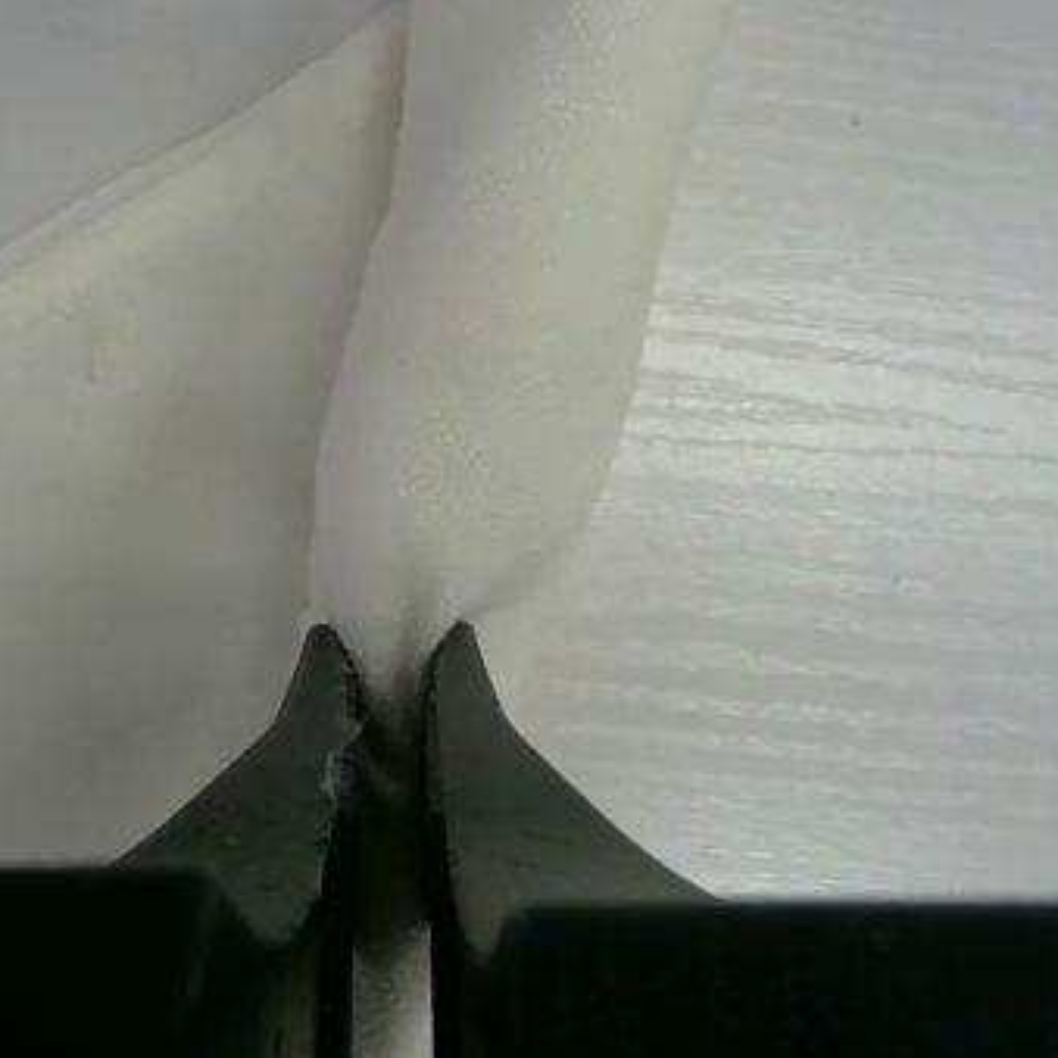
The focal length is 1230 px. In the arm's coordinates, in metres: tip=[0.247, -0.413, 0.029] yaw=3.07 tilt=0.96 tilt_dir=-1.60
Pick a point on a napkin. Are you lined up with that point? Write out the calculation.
Napkin: at (522, 279)
Going straight down, the gripper lands at: (403, 647)
Offset right in the image: about 0.017 m
Offset up in the image: about 0.048 m
Image right, in the arm's axes = (cos(yaw), sin(yaw)) = (cos(3.07), sin(3.07)) = (-0.997, 0.072)
Image up, in the arm's axes = (-sin(yaw), cos(yaw)) = (-0.072, -0.997)
Move = offset right * image right + offset up * image up = 0.017 * (-0.997, 0.072) + 0.048 * (-0.072, -0.997) = (-0.020, -0.047) m
New position = tip + move = (0.247, -0.413) + (-0.020, -0.047) = (0.227, -0.460) m
Length of the move = sqrt((-0.020)^2 + (-0.047)^2) = 0.051 m
Lined up (within 0.02 m)? 0.051 >= 0.02, so no
